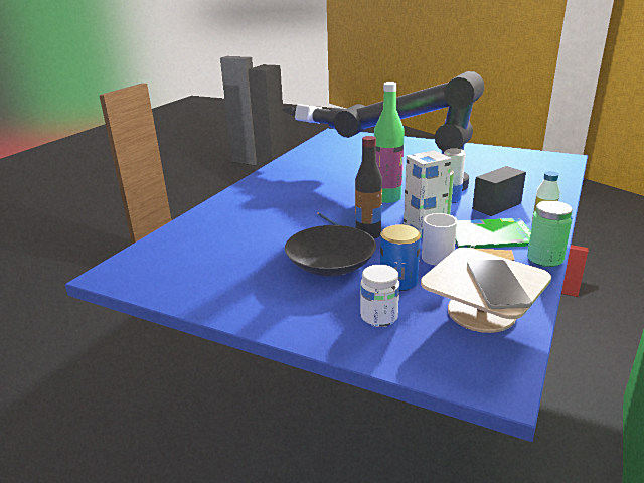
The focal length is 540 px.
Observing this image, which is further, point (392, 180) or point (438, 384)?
point (392, 180)

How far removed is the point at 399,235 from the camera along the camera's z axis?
1004 mm

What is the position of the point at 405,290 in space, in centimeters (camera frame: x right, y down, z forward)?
(16.0, 9.4, 103.5)

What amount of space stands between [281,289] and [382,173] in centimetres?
48.3

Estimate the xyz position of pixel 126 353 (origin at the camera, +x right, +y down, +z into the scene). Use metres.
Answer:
(-0.850, 0.487, 2.332)

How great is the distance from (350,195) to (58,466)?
135.4 cm

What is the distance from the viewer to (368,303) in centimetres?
91.7

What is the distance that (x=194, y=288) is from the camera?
3.513 feet

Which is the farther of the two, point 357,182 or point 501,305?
point 357,182

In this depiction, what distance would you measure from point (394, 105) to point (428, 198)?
28.3 cm

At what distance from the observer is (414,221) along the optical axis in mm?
1226

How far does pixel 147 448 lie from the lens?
1.869 meters

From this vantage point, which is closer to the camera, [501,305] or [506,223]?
[501,305]

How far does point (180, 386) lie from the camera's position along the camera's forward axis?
7.011 feet

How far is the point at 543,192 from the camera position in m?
1.201

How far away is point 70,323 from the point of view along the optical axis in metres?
2.546

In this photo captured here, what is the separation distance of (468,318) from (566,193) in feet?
2.244
